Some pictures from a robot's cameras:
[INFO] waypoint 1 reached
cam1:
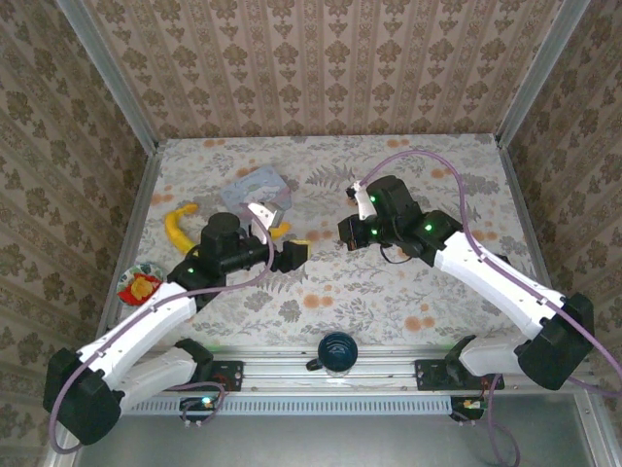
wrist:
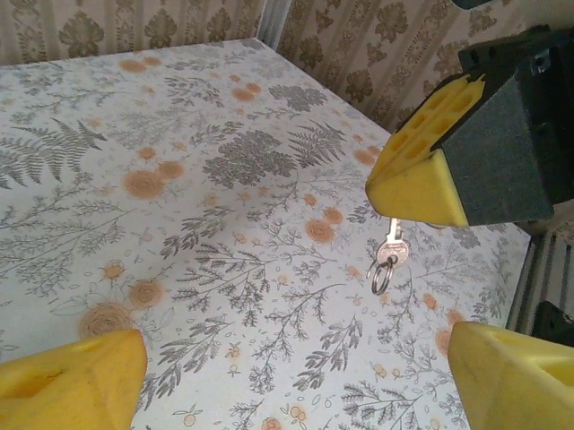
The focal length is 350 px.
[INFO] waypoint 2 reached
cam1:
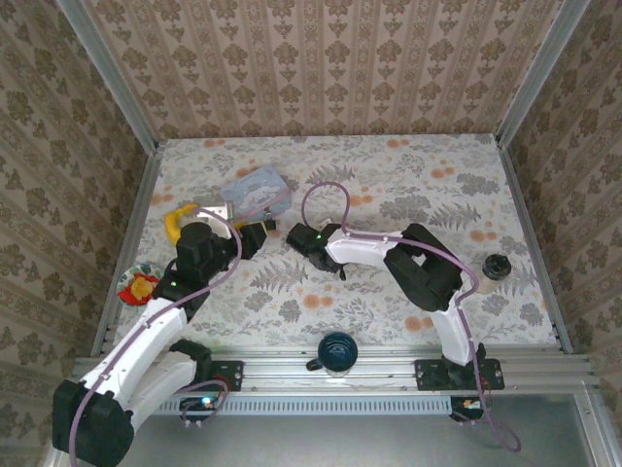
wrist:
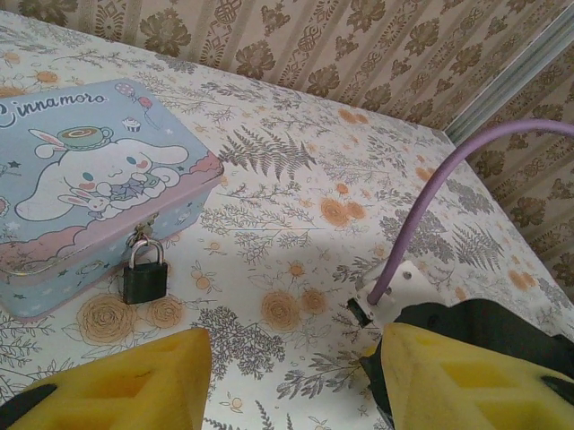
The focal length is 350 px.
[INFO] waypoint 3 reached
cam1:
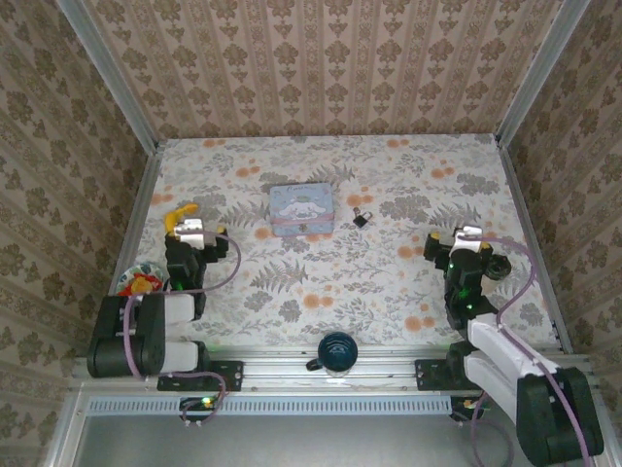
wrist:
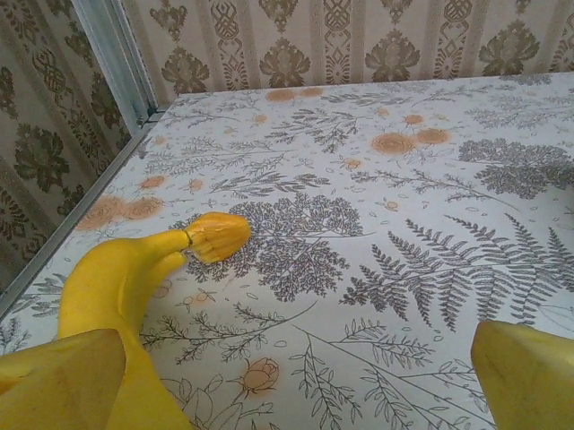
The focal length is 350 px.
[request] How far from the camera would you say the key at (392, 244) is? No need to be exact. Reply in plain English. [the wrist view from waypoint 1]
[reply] Looking through the camera, the key at (392, 244) is about 0.16 m away.
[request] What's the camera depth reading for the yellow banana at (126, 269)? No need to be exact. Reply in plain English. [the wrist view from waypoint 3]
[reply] The yellow banana at (126, 269) appears at a camera distance of 0.18 m.
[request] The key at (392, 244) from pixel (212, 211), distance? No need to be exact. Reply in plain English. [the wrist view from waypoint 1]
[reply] The segment joining the key at (392, 244) and pixel (212, 211) has a length of 0.29 m.
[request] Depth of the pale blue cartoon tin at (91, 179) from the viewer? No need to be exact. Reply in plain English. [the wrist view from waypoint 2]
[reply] Seen from the camera, the pale blue cartoon tin at (91, 179) lies at a depth of 0.24 m.
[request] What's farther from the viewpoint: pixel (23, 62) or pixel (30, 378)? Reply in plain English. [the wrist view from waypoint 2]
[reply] From the camera's viewpoint, the farther of pixel (23, 62) and pixel (30, 378) is pixel (23, 62).
